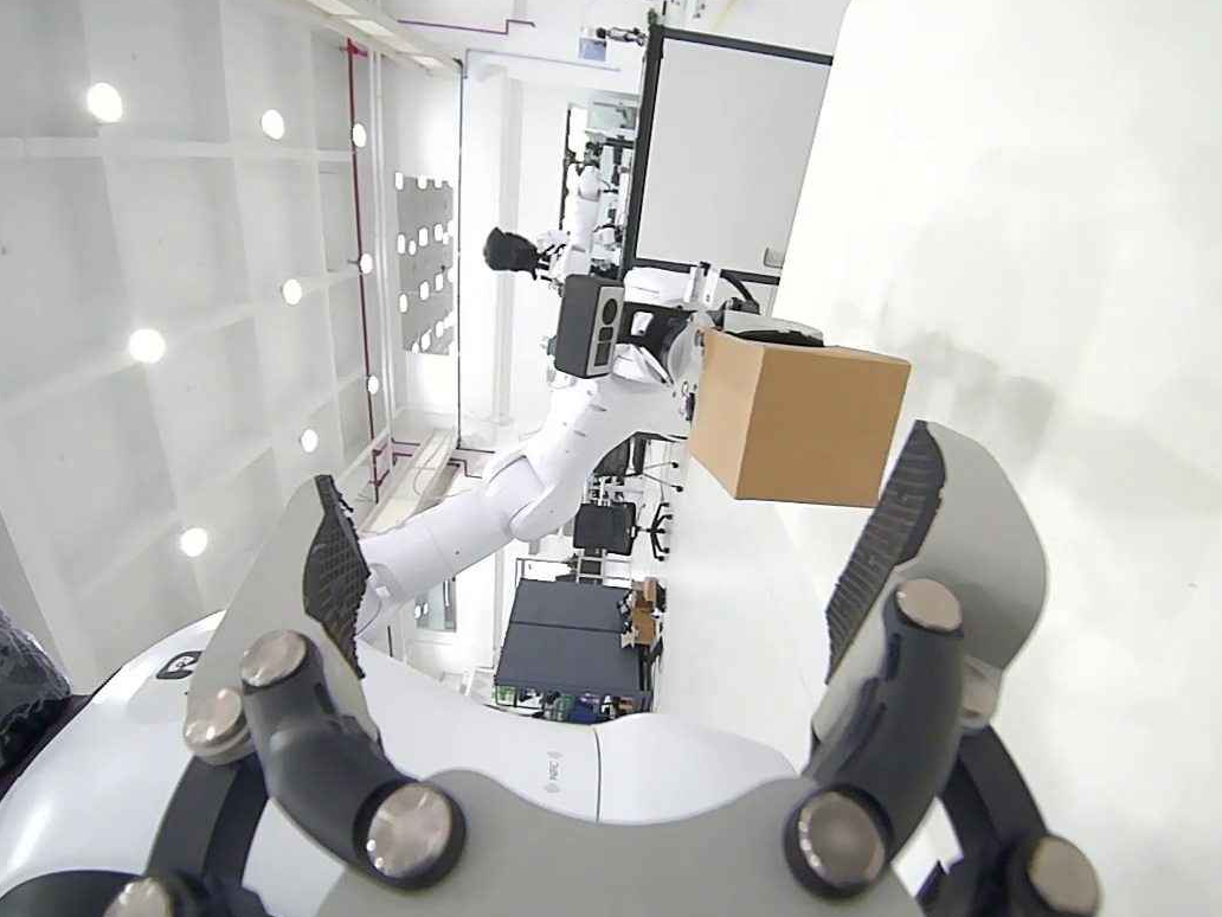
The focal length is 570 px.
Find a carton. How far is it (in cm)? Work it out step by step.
Position in the image: (802, 421)
Opposite edges: (783, 501), (807, 344)
Apparent size = √((807 − 783)² + (501 − 344)²) = 159 px
Physical size ≈ 8.6 cm
Distance = focal length × physical size / apparent size = 570 × 8.6 / 159 = 30.8 cm
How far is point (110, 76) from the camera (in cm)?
346.2
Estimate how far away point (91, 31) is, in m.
3.276
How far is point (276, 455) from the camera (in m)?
5.566
